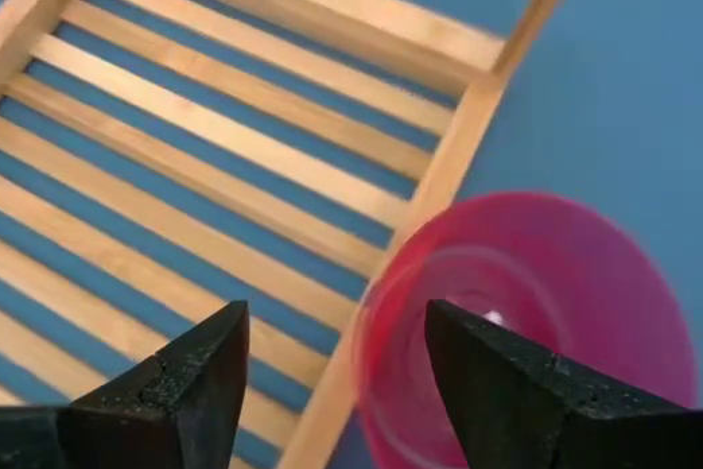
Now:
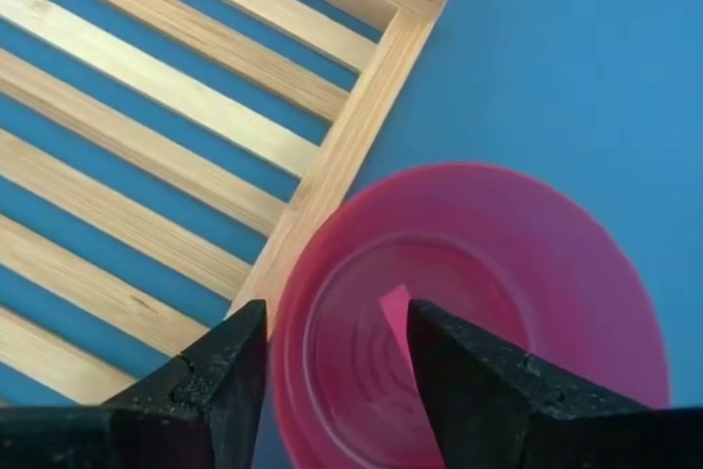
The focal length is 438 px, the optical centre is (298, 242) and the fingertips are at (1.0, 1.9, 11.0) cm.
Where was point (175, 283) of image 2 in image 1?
[293, 316]
